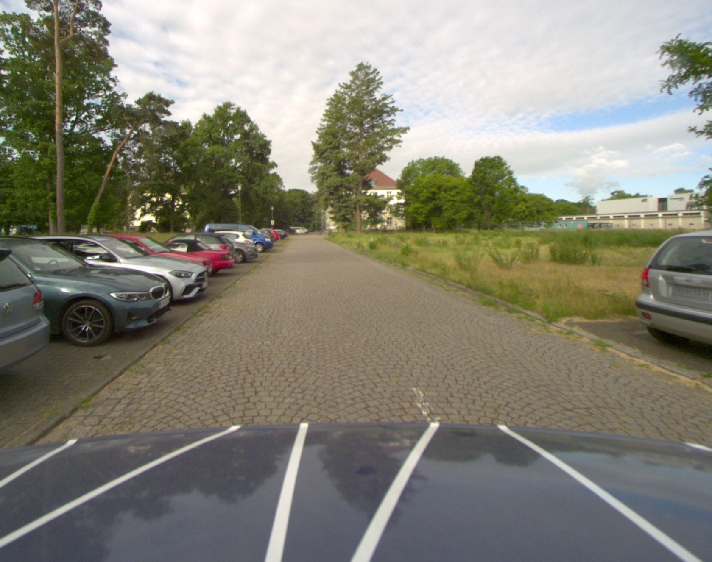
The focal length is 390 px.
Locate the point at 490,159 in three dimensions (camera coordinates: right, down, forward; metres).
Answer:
(19.23, -17.91, 57.64)

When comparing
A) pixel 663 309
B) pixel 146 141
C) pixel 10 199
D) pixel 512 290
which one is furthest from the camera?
pixel 10 199

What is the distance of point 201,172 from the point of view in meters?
58.2

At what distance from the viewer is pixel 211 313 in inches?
312

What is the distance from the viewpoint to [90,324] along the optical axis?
4895 millimetres

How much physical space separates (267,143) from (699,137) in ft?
230

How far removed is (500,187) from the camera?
55.7m

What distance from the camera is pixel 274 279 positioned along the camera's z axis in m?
12.5

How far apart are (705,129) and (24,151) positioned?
5588 centimetres

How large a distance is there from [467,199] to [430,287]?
5502 cm

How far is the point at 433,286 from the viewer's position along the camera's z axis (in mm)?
11165

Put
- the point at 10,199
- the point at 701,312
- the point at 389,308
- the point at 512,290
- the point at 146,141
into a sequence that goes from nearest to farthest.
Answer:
the point at 701,312
the point at 389,308
the point at 512,290
the point at 146,141
the point at 10,199

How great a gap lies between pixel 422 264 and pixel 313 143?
56.5 metres

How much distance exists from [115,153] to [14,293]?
50.5 meters

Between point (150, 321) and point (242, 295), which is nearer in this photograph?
point (150, 321)

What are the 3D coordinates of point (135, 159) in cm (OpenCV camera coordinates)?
(-2890, -1564, 4561)

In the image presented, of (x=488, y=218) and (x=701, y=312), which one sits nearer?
(x=701, y=312)

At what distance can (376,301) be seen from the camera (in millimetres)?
8503

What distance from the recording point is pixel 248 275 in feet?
45.7

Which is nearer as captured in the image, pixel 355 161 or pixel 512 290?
pixel 512 290

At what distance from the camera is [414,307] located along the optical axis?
8.05 metres

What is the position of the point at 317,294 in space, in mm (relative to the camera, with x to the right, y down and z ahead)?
(-973, 308, 9289)

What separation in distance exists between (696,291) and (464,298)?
16.2 ft
